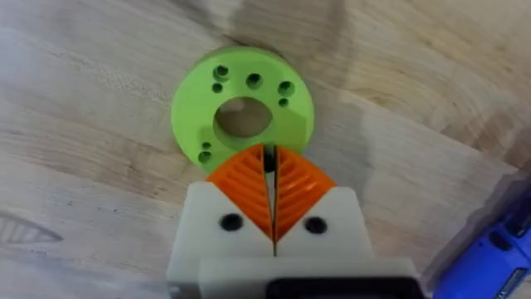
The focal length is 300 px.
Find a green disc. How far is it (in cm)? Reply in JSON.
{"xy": [241, 71], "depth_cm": 17.1}
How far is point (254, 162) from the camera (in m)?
0.183
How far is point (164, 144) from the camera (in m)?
0.213
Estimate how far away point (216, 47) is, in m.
0.183
